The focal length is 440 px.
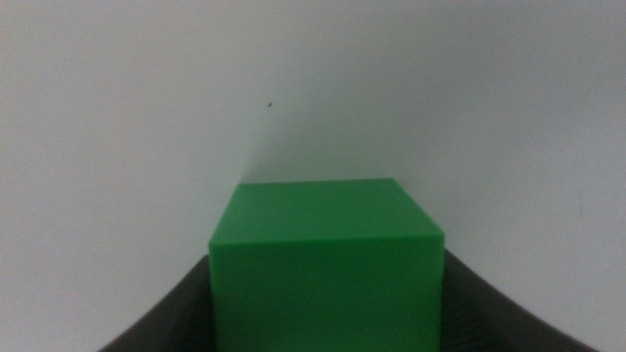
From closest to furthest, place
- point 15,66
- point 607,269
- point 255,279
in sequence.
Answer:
point 255,279
point 15,66
point 607,269

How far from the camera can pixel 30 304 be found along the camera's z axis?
13.6 cm

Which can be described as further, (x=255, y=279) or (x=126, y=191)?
(x=126, y=191)

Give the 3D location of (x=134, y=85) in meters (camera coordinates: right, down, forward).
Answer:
(-0.051, -0.026, 0.125)

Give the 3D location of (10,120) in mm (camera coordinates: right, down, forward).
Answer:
(-87, -16, 125)

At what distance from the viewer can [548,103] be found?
0.132 m

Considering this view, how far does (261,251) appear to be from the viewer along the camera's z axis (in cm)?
9.3

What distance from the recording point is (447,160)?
0.439 feet

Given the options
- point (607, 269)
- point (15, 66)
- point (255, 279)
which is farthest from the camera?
point (607, 269)

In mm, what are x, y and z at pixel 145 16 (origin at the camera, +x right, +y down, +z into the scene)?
(-47, -44, 122)

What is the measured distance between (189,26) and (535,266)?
0.419 ft

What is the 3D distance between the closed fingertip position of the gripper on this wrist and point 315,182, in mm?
34

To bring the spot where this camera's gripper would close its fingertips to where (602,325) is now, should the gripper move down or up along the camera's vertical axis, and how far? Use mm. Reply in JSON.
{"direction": "down", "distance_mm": 20}

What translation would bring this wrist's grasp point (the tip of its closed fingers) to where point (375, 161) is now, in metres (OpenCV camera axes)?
(0.014, -0.034, 0.015)

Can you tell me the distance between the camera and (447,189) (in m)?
0.136

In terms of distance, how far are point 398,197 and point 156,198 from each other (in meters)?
0.071

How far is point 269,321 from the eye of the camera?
96mm

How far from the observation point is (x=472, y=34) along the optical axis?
0.416 feet

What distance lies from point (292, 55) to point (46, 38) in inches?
2.65

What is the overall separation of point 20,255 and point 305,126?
0.094 meters

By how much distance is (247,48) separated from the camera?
0.124 meters

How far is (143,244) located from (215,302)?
4.6 cm

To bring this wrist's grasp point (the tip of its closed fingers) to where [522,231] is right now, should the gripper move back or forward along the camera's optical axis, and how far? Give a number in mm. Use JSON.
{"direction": "forward", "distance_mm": 21}

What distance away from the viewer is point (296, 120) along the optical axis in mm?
129

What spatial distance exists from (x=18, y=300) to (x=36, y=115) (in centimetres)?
5.8
